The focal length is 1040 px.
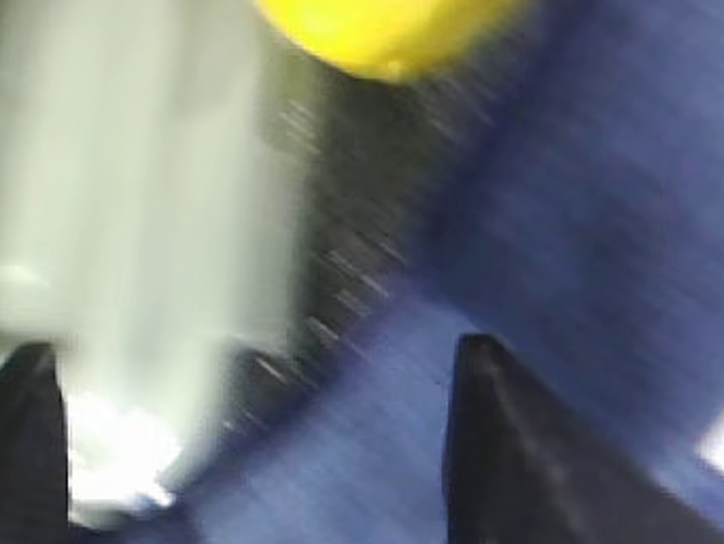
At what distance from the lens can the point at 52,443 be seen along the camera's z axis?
109 millimetres

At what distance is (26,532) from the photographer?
0.331 feet

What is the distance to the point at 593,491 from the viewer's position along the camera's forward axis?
0.295 ft

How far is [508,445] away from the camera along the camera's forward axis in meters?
0.10

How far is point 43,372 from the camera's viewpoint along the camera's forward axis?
0.345ft

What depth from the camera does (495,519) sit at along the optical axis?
0.10 metres

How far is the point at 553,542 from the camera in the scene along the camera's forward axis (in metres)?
0.09

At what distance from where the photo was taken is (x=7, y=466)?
3.63 inches
